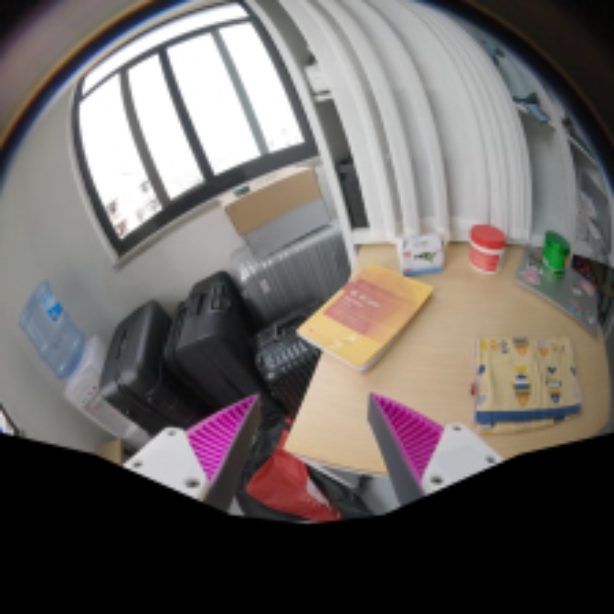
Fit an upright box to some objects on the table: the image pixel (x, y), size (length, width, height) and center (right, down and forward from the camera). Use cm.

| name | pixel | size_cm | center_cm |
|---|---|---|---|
| yellow book | [357, 324] | [23.2, 15.9, 2.9] | [11.8, 1.1, 44.1] |

